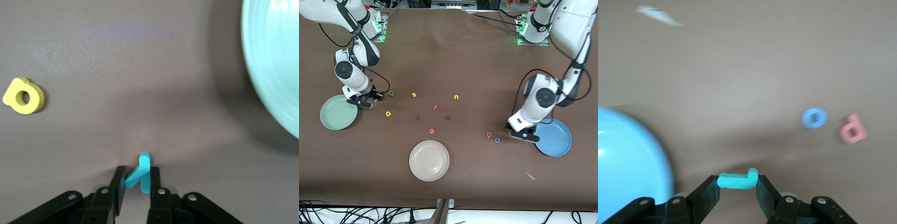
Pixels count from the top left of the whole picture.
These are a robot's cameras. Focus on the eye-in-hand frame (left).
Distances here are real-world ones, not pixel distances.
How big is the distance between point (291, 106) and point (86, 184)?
18.0 cm

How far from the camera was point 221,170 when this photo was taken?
15.8 centimetres

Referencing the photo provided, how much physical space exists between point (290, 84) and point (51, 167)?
8.11 inches

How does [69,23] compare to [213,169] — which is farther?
[213,169]

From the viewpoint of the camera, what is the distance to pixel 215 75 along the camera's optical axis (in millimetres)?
141

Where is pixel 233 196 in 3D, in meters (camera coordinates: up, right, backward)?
(-0.076, 0.075, -0.163)

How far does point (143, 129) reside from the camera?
0.15 meters

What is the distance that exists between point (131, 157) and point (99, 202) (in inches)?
2.07

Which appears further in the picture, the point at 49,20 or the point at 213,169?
the point at 213,169

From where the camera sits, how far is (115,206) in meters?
0.12

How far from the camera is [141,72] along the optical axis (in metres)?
0.14

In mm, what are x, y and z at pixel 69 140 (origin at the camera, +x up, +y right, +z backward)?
(-24, -68, -152)

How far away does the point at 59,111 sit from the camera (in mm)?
147

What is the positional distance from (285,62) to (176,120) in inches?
3.62

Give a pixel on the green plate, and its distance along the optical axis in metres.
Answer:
(276, 60), 0.133 metres

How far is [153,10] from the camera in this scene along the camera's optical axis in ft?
0.43

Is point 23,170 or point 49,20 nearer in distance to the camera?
point 49,20

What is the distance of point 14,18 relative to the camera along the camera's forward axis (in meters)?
0.13
